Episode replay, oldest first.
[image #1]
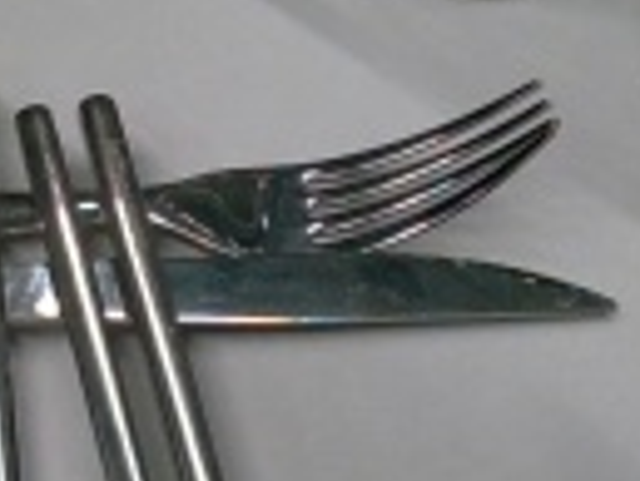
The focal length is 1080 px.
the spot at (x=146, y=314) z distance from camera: 16.5 centimetres
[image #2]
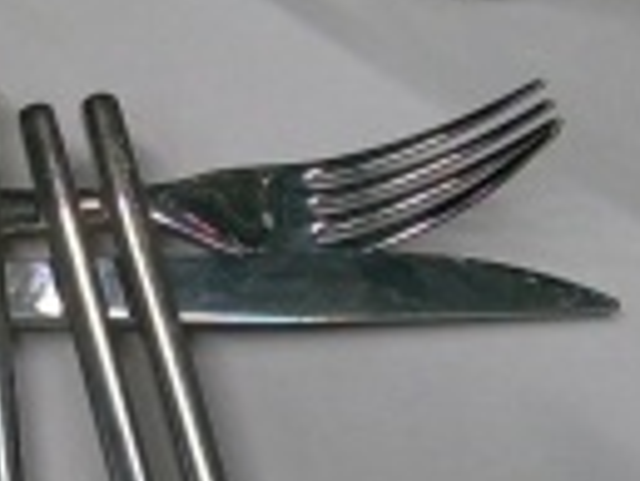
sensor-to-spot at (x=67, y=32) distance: 22.2 centimetres
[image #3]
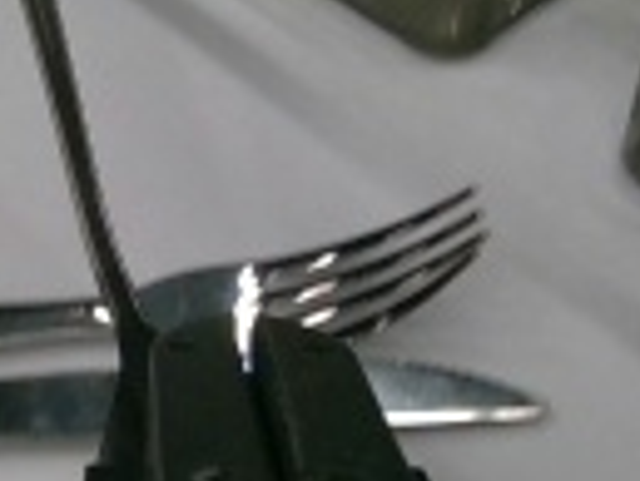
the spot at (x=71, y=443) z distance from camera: 18.0 centimetres
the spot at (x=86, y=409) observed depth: 18.0 centimetres
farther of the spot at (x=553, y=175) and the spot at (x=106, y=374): the spot at (x=553, y=175)
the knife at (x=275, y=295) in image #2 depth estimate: 17.3 centimetres
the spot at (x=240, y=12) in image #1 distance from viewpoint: 22.8 centimetres
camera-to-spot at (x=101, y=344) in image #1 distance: 16.1 centimetres
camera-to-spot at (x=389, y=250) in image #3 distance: 19.9 centimetres
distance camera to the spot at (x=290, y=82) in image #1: 21.4 centimetres
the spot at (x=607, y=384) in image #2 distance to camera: 17.0 centimetres
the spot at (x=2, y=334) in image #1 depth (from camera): 16.1 centimetres
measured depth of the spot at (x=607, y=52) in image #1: 22.7 centimetres
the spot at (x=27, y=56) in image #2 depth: 21.5 centimetres
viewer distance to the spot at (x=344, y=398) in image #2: 16.4 centimetres
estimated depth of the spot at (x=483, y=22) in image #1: 23.1 centimetres
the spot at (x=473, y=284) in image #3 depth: 20.1 centimetres
